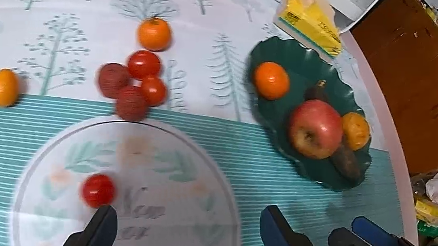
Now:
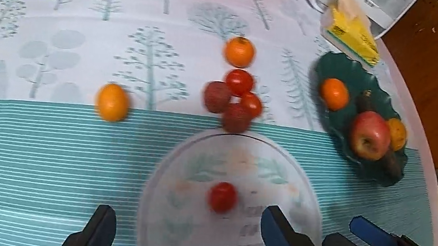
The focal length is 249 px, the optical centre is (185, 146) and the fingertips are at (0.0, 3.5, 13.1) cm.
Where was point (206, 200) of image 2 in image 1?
[79, 193]
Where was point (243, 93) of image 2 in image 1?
[145, 76]
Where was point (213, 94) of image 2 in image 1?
[105, 76]
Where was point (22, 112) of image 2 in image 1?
out of view
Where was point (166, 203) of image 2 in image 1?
[41, 193]
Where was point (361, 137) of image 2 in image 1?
[301, 129]
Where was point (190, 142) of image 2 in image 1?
[76, 129]
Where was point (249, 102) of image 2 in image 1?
[149, 85]
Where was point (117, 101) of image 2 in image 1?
[7, 86]
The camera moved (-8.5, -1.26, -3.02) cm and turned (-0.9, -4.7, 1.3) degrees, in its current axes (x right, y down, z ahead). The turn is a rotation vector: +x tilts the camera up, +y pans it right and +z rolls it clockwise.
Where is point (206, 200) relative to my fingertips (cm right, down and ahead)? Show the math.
Match in image 1: (79, 193)
Lens distortion: large, but it has little effect on this depth
Without the rotation = (79, 193) rotated by (0.9, 4.7, -1.3) degrees = (104, 190)
Disparity in x = 104 - 206 = -102 px
Pixels from centre = 104 - 185 = -81 px
Depth = (focal length * move right - pixels from centre * move ahead) / disparity = (249 * (-8.5) - (-81) * (-3.02)) / (-102) = (-2116.5 - 244.62) / (-102) = -2361.12 / (-102) = 23.1 cm
Right of the camera = (x - centre x) * depth / focal length = (206 - 185) * 23.1 / 249 = 1.9 cm
Down from the camera = (y - centre y) * depth / focal length = (200 - 146) * 23.1 / 249 = 5.0 cm
From the fingertips = (right, down, depth) - fingertips = (1.9, 5.0, 23.1) - (0.0, 3.5, 13.1) = (1.9, 1.5, 10.0) cm
Between the fingers? no
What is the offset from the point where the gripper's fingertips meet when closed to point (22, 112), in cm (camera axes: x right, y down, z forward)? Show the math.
Match in image 1: out of view, so can't triangulate
Depth by eye ~ 21.0 cm
Right of the camera ~ -16.3 cm
Down from the camera ~ -3.4 cm
From the fingertips = (right, down, depth) - fingertips = (-16.3, -3.4, 21.0) - (0.0, 3.5, 13.1) = (-16.3, -6.9, 7.9) cm
Between the fingers? no
